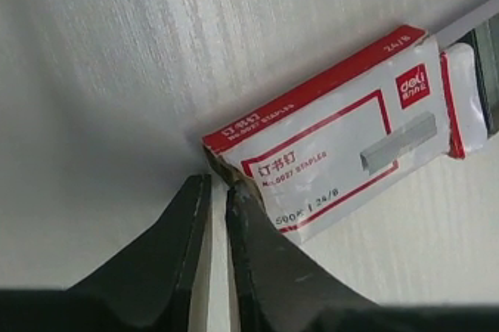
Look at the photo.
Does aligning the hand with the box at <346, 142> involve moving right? Yes.
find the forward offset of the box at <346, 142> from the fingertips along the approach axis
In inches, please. About 0.5 inches.
